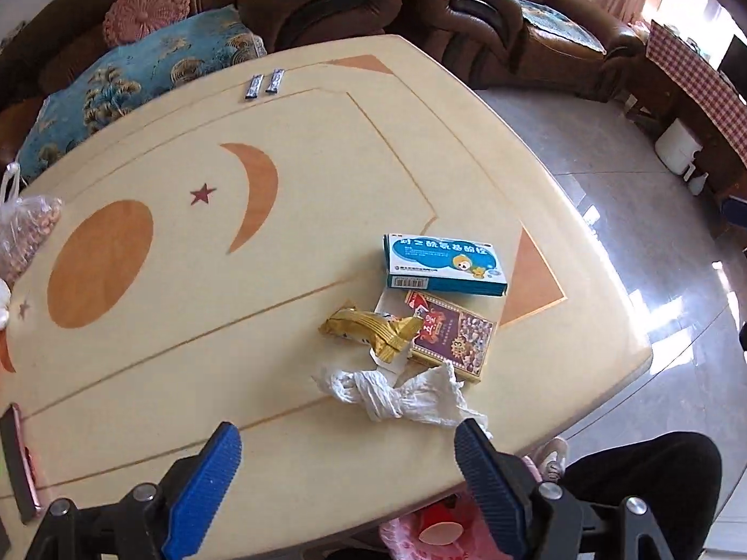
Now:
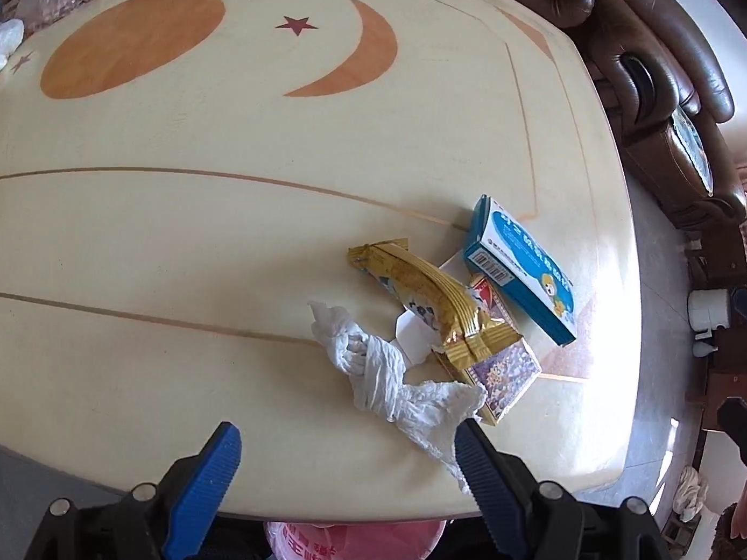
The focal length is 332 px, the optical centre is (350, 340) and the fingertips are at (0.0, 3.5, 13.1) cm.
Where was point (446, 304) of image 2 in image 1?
[370, 331]
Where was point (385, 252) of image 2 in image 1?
[335, 319]
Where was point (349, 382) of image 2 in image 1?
[361, 408]
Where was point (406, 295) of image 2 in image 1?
[358, 337]
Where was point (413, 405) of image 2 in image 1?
[406, 399]
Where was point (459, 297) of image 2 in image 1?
[376, 323]
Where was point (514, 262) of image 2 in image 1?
[423, 268]
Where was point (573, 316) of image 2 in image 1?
[500, 267]
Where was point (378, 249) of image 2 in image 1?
[332, 319]
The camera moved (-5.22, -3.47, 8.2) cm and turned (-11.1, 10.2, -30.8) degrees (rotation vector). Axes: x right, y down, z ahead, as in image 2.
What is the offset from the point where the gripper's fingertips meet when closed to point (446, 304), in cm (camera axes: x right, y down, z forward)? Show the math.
In image 1: (370, 331)
Lens distortion: small
With the camera's turn undone = (370, 331) rotated by (11.1, -10.2, 30.8) degrees = (332, 264)
Shift in x = 332 - 446 = -114 px
Pixels from centre = 332 - 350 = -18 px
Depth = (focal length * move right - pixels from centre * move ahead) / shift = (332 * (-5.22) - (-18) * 8.2) / (-114) = (-1733.04 - (-147.6)) / (-114) = -1585.44 / (-114) = 13.9 cm
Right of the camera: about 4.2 cm
Down from the camera: about -1.6 cm
From the fingertips = (right, down, depth) - fingertips = (4.2, -1.6, 13.9) - (0.0, 3.5, 13.1) = (4.2, -5.1, 0.8) cm
Would the fingertips close on that exact spot? no
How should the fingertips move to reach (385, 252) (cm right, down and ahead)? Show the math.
In image 1: (335, 319)
Lens distortion: small
With the camera's turn undone = (335, 319) rotated by (11.1, -10.2, 30.8) degrees = (307, 233)
Shift in x = 307 - 385 = -78 px
Pixels from centre = 307 - 350 = -43 px
Depth = (focal length * move right - pixels from centre * move ahead) / shift = (332 * (-5.22) - (-43) * 8.2) / (-78) = (-1733.04 - (-352.6)) / (-78) = -1380.44 / (-78) = 17.7 cm
Right of the camera = (x - centre x) * depth / focal length = (385 - 350) * 17.7 / 332 = 1.9 cm
Down from the camera = (y - centre y) * depth / focal length = (252 - 340) * 17.7 / 332 = -4.7 cm
From the fingertips = (right, down, depth) - fingertips = (1.9, -4.7, 17.7) - (0.0, 3.5, 13.1) = (1.9, -8.2, 4.6) cm
Would the fingertips close on that exact spot? no
